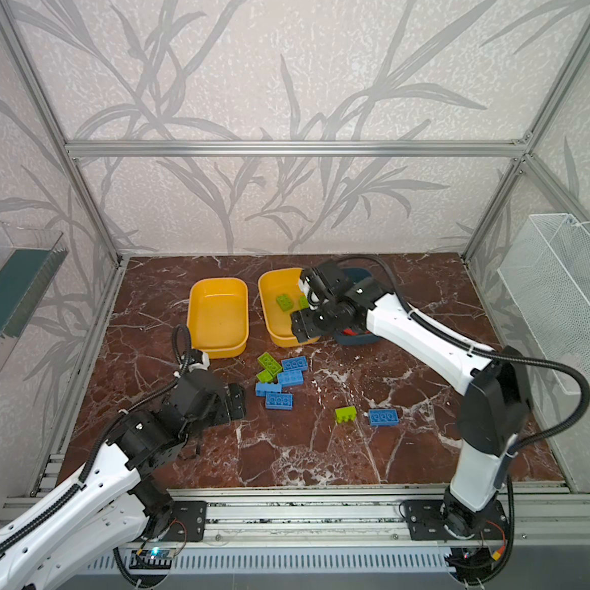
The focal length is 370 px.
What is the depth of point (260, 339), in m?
1.029
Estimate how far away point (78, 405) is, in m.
0.917
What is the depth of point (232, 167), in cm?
102.7
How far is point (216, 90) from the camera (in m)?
0.874
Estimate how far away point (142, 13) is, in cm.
75.5
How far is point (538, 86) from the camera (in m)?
0.864
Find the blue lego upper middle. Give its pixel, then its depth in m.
(288, 376), 0.939 m
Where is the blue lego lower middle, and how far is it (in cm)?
(273, 400), 90.1 cm
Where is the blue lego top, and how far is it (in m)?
(291, 364), 0.955 m
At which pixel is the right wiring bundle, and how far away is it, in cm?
(472, 564), 73.5 cm
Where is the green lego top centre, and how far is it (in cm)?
(271, 367), 95.3 cm
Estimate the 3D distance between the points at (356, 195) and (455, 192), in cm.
29.1
